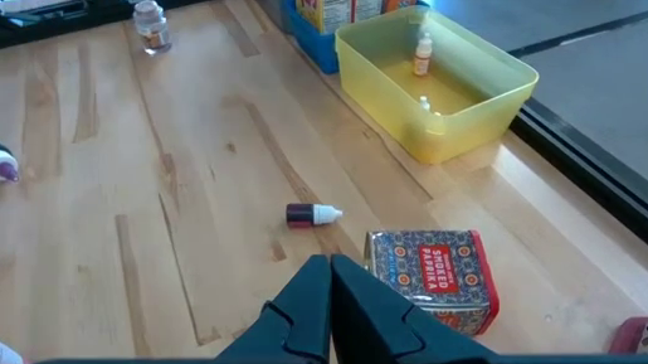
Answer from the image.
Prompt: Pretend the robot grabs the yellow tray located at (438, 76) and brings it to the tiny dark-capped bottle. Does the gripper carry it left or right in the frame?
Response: Left

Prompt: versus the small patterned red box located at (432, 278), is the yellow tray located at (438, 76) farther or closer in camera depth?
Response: Farther

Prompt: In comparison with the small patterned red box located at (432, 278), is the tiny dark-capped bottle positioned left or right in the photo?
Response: Left

